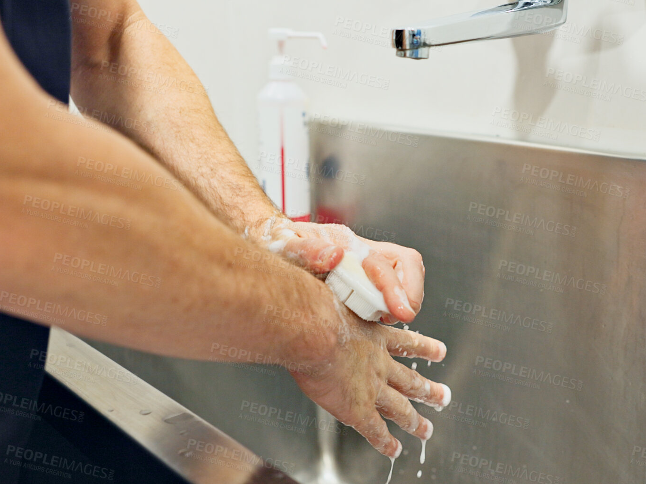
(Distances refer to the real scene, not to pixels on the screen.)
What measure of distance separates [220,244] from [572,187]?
40cm

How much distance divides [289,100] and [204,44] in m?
0.34

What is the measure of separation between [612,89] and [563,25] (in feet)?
0.28

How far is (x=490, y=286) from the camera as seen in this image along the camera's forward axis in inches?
26.8

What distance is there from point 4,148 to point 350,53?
0.64 metres

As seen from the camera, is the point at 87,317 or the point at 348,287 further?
the point at 348,287

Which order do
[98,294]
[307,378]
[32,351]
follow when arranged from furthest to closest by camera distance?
1. [32,351]
2. [307,378]
3. [98,294]

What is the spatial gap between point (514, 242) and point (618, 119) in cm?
16

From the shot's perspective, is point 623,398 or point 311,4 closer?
point 623,398

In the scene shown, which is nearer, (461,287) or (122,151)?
(122,151)

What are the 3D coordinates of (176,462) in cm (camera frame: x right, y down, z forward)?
(-13, 19, 52)

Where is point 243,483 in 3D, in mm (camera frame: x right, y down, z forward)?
(-65, 198, 487)

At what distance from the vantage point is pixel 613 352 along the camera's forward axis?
22.7 inches

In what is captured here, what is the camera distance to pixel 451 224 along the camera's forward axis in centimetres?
71

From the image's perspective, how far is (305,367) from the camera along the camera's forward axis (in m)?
0.44

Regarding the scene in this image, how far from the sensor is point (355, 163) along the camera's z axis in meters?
0.81

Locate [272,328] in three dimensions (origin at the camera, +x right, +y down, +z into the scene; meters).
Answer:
(-0.03, 0.06, 0.39)

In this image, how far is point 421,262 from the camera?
0.59 metres

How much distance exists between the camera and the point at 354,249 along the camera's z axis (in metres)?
0.57

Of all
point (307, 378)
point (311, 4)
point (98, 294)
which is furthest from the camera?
point (311, 4)

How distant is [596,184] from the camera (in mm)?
574

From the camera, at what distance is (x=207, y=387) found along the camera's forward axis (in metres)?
0.94

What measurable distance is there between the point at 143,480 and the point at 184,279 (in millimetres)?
305
